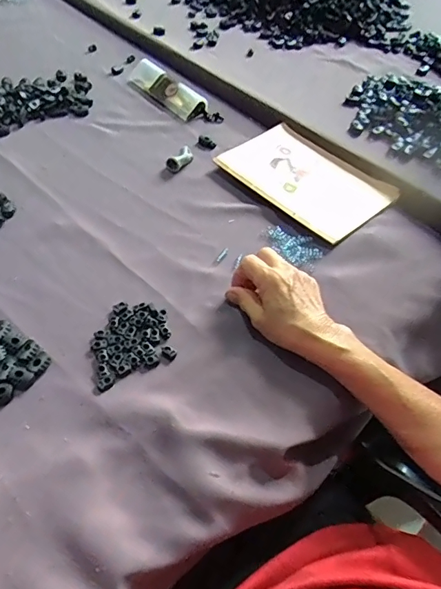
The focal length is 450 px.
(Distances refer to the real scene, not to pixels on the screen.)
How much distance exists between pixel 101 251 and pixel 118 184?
0.394 feet

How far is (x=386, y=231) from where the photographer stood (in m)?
0.553

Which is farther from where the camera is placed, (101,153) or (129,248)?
(101,153)

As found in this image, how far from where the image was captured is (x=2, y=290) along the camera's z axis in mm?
474

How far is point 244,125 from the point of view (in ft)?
2.418

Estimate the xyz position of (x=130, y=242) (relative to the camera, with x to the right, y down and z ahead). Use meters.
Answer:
(-0.106, -0.061, 0.533)

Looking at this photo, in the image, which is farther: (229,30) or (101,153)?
(229,30)

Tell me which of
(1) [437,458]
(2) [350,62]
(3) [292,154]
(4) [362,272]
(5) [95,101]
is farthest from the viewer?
(2) [350,62]

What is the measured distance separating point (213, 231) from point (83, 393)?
0.251m

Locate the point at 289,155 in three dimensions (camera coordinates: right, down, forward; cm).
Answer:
(9.6, -19.4, 63.3)

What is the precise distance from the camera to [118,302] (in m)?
0.469

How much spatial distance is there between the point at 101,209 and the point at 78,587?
39.8 centimetres

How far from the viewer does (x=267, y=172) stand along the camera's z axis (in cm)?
60.9

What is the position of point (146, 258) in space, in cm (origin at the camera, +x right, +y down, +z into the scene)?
(-8.5, -4.1, 51.9)

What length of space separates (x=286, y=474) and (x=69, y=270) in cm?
30.6

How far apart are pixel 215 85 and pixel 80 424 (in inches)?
23.49

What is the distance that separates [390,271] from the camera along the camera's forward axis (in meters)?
0.516

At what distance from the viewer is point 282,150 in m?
0.640

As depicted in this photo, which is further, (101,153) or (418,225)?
(101,153)

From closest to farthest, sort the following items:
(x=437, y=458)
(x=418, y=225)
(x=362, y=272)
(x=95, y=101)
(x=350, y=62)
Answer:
1. (x=437, y=458)
2. (x=362, y=272)
3. (x=418, y=225)
4. (x=95, y=101)
5. (x=350, y=62)

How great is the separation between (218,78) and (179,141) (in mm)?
172

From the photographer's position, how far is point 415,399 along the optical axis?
0.395 meters

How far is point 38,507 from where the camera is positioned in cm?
33.9
